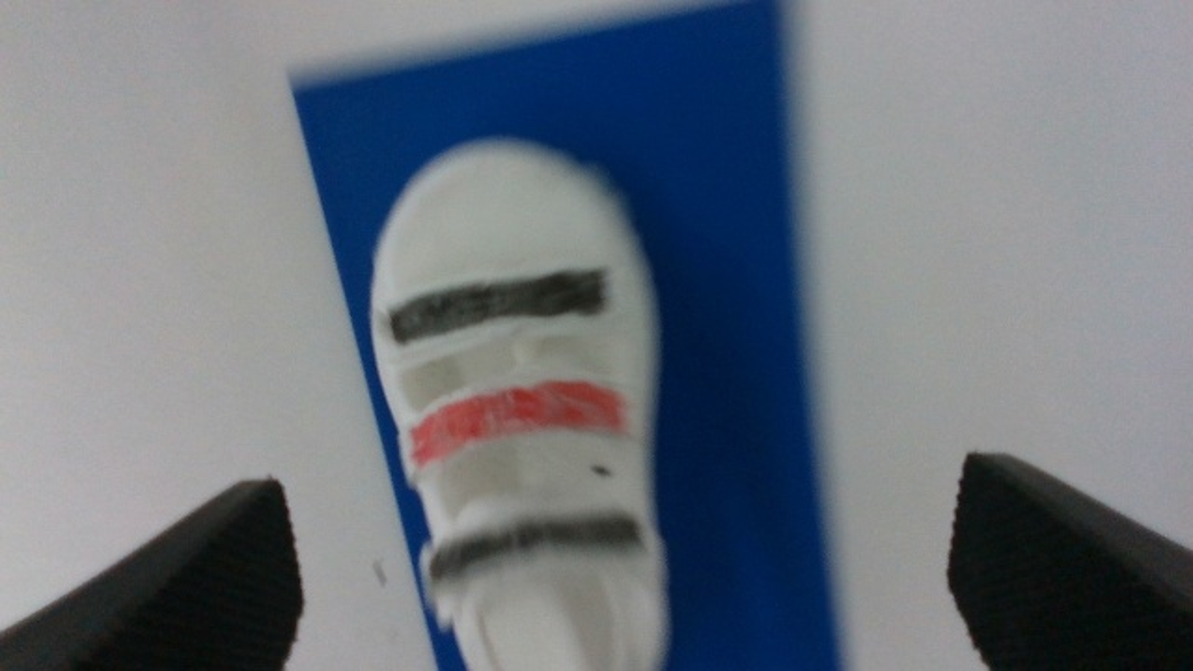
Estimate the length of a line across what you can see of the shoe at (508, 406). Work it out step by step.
True size ~ 6.4 cm
Edges: (392, 410), (655, 402)
Size in pixels = sqrt((655 - 392)**2 + (410 - 402)**2) = 263 px
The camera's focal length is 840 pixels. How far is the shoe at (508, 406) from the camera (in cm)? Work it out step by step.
Depth = focal length * true size / size in pixels = 840 * 6.4 / 263 = 20.4 cm
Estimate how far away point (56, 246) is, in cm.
20.9
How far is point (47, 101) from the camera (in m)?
0.203
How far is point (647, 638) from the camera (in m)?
0.199
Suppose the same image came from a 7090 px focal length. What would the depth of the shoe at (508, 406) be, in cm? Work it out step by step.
Depth = focal length * true size / size in pixels = 7090 * 6.4 / 263 = 172.5 cm
